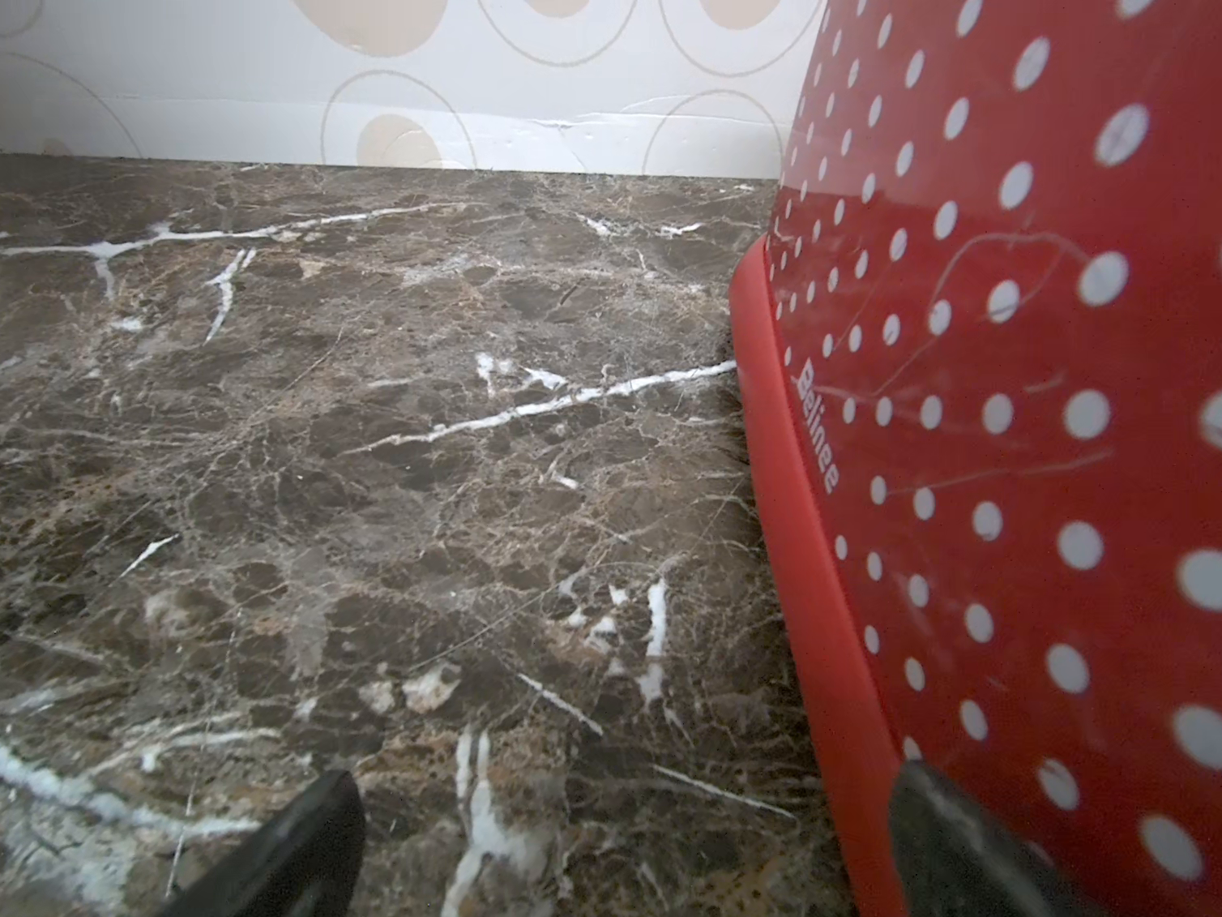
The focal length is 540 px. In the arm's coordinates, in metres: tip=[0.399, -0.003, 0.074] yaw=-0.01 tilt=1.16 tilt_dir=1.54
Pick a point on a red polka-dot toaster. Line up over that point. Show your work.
Red polka-dot toaster: at (1068, 289)
Where the gripper would land: (615, 851)
Offset right in the image ~ 0.061 m
Offset up in the image ~ 0.050 m
Image right, in the arm's axes = (cos(yaw), sin(yaw)) = (cos(-0.01), sin(-0.01)) = (1.000, -0.010)
Image up, in the arm's axes = (-sin(yaw), cos(yaw)) = (0.010, 1.000)
Move = offset right * image right + offset up * image up = 0.061 * (1.000, -0.010) + 0.050 * (0.010, 1.000) = (0.061, 0.049) m
New position = tip + move = (0.399, -0.003) + (0.061, 0.049) = (0.460, 0.046) m
Distance to move = sqrt(0.061**2 + 0.049**2) = 0.078 m
Already lined up (within 0.02 m)? 0.078 >= 0.02, so no
